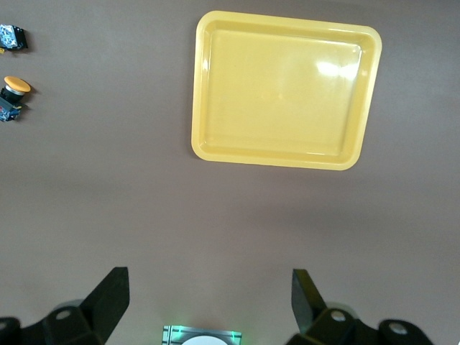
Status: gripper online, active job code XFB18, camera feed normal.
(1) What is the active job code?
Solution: The active job code is XFB18.
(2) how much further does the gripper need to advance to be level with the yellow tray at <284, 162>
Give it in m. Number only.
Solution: 0.396
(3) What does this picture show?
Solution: It shows a yellow tray and a few small objects on a grey surface, with black gripper fingers at the bottom.
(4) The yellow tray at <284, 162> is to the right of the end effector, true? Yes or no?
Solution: Yes
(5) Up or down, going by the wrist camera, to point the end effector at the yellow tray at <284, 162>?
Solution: up
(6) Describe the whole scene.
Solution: An empty yellow tray with rounded corners lies on a plain grey surface. Two small dark and blue objects, one with an orange round top, are at the left edge, and a partly visible teal and white object is at the bottom edge. Two black gripper fingers reach in from the lower corners.
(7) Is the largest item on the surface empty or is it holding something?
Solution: It is empty.
